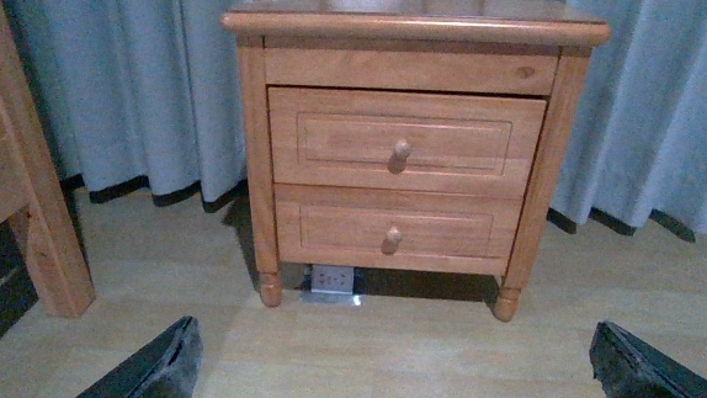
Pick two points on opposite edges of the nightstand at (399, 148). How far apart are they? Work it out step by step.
Real size: about 42.1 cm
Endpoints: (245, 139), (562, 159)
Size in pixels = sqrt((562 - 245)^2 + (159 - 139)^2) = 318 px
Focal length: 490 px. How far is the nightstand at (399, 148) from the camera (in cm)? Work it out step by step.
Depth = focal length * real size / size in pixels = 490 * 42.1 / 318 = 64.9 cm
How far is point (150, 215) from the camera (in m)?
1.152
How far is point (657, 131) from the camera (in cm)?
91.0
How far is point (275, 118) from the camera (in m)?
0.643
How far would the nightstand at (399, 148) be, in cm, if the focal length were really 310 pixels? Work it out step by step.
Depth = focal length * real size / size in pixels = 310 * 42.1 / 318 = 41.0 cm
